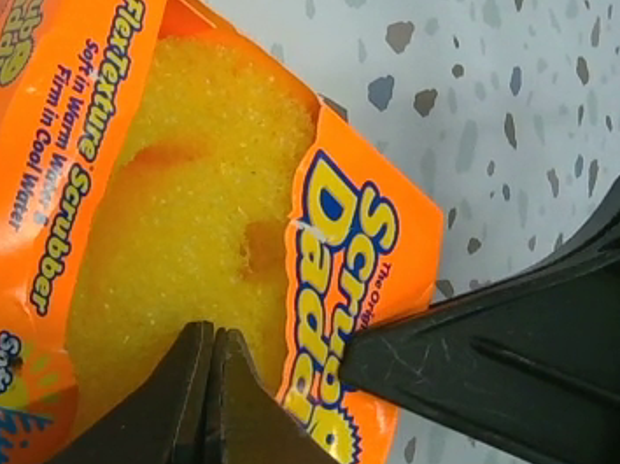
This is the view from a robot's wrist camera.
depth from camera for the surface at (373,130)
Around 25.9 centimetres.

depth from camera for the surface at (105,88)
Around 12.0 centimetres.

depth from camera for the surface at (368,456)
Around 18.8 centimetres.

depth from camera for the surface at (118,83)
Around 12.2 centimetres.

depth from camera for the surface at (207,60)
Around 14.2 centimetres.

depth from camera for the surface at (76,321)
Around 12.0 centimetres.

From the camera's point of view, is the surface at (608,0) more than 20 centimetres away? (yes/no)
Yes.

